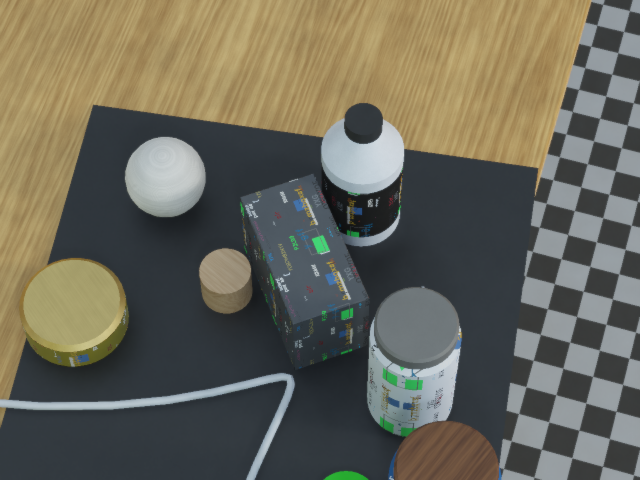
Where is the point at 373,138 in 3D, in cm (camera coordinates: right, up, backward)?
(4.1, 7.9, -136.1)

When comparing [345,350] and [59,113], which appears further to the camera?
[59,113]

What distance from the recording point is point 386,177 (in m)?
1.38

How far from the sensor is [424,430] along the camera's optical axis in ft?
4.07

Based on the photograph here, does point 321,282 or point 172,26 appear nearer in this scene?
point 321,282

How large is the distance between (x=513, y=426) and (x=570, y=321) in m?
0.18

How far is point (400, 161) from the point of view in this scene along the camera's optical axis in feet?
4.56

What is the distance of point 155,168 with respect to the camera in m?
1.43

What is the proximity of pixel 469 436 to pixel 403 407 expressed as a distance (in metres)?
0.10

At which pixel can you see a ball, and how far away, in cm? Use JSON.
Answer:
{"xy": [165, 177], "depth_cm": 142.9}

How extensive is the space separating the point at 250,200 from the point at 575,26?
378 mm

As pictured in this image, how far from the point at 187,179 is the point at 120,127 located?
12.2cm

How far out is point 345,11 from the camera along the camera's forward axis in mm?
1593

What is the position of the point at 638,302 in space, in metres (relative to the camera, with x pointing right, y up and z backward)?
(0.439, -0.086, -2.421)

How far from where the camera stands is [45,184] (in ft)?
4.93

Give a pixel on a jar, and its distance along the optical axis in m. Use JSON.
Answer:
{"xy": [412, 360], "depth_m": 1.265}

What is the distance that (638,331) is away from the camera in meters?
2.40

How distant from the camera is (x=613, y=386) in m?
2.36

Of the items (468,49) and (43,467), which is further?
(468,49)
